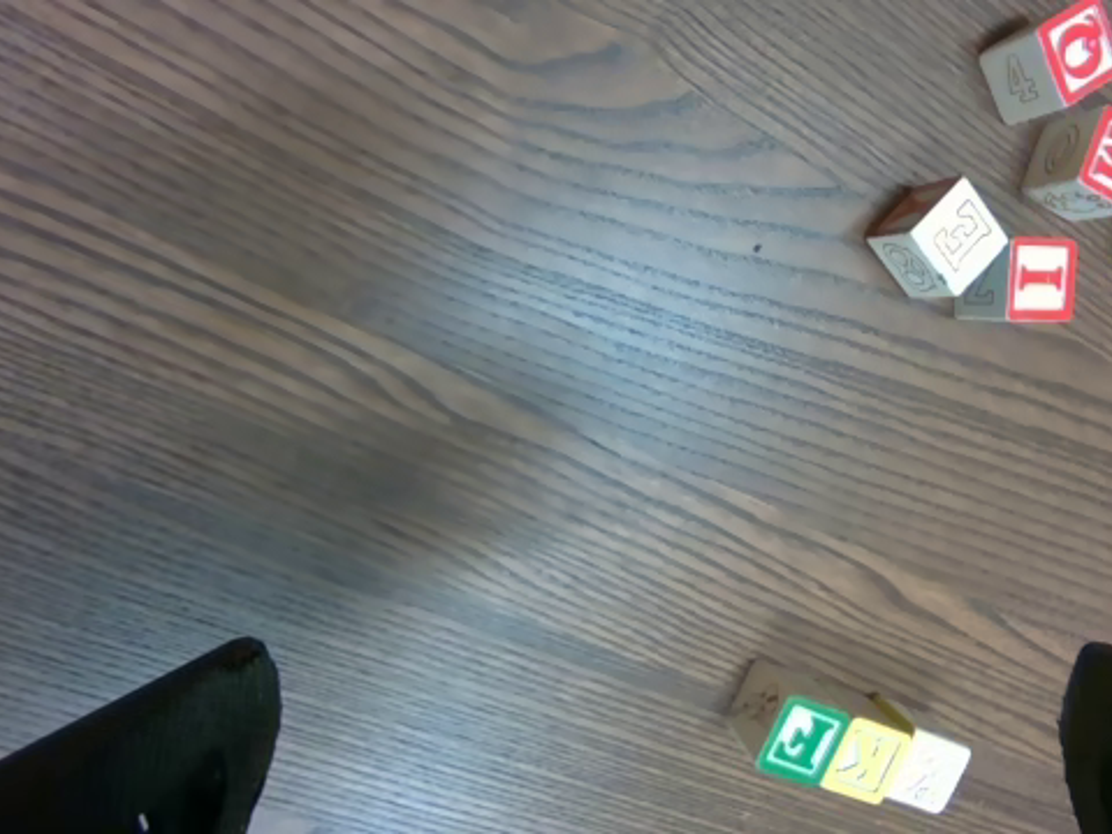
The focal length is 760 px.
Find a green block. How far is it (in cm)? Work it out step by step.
Position in the image: (809, 726)
Edge pixels: (785, 778), (820, 704)
Apparent size = √((820 - 785)² + (778 - 704)²) = 82 px
True size ≈ 3.0 cm
Depth = focal length × true size / apparent size = 760 × 3.0 / 82 = 27.8 cm
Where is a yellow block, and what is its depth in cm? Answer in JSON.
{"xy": [867, 763], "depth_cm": 28.1}
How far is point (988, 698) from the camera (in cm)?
33.4
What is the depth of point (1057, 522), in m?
0.330
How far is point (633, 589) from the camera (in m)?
0.278
